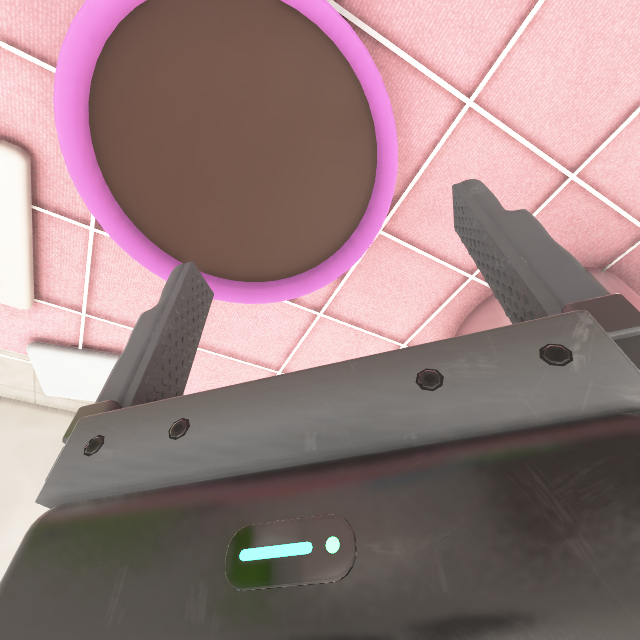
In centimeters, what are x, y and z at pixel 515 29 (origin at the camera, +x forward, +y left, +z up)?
(29.9, -16.6, 24.7)

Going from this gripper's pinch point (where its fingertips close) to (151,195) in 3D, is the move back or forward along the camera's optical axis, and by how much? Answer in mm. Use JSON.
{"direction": "forward", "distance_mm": 197}

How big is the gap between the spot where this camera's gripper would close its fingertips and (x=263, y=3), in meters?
0.225

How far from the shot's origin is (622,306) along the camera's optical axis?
74 millimetres

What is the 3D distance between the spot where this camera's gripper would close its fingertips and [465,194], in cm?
5.9

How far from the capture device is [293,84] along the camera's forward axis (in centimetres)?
28.8

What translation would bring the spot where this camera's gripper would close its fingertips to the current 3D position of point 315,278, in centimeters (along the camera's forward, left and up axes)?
(25.2, 0.5, 1.5)

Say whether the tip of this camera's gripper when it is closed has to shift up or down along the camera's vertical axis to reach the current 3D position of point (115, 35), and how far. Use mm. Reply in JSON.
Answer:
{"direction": "up", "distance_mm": 181}

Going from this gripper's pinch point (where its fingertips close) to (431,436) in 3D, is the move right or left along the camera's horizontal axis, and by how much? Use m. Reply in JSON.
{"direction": "right", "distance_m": 0.018}

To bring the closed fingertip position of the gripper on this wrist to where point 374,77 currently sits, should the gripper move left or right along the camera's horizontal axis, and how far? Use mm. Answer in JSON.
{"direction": "right", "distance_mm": 41}

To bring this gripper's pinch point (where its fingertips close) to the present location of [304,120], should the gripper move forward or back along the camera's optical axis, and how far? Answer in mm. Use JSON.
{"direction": "forward", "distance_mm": 155}

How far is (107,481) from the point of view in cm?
6.8

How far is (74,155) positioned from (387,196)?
10.94 inches

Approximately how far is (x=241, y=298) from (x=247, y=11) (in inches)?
10.12

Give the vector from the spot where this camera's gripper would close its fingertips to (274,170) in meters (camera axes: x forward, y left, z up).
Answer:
(0.183, 0.043, 0.110)

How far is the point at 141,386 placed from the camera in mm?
107

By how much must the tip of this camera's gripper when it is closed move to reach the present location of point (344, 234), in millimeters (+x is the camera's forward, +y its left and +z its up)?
(232, -27, 61)

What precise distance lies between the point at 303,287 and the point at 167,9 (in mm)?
259

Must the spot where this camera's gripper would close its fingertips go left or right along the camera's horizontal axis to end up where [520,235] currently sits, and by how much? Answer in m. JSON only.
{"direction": "right", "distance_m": 0.057}

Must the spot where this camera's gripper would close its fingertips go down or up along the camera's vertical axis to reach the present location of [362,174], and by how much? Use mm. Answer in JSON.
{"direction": "up", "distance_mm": 108}
